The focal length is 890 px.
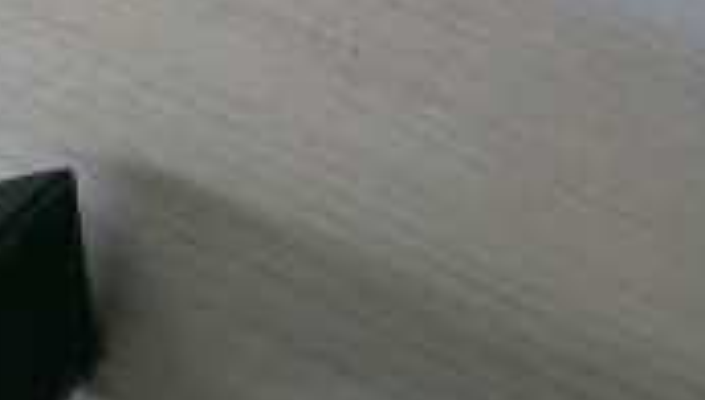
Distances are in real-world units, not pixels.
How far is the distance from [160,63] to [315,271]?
1.12 inches

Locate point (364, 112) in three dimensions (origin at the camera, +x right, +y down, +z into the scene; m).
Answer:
(0.002, -0.010, 0.097)

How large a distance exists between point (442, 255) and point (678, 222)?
2.6 cm

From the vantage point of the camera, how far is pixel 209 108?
9.9 centimetres

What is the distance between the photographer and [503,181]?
3.80 inches

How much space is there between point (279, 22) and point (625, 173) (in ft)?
0.14

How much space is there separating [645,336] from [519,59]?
0.110 ft

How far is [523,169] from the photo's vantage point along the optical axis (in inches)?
3.79

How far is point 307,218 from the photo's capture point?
99 millimetres

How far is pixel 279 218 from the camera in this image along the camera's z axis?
0.10 meters

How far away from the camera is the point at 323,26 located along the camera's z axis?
3.82 inches

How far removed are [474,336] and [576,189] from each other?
0.065ft

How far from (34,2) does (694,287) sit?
0.260 ft

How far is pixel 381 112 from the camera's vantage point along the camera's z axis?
0.319 ft

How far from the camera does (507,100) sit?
0.314 ft

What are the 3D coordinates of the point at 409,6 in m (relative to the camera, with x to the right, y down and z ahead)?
(0.006, -0.021, 0.096)

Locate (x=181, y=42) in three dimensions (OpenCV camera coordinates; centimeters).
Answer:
(-1.8, -1.7, 9.9)

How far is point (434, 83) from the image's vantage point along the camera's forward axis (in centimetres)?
9.6
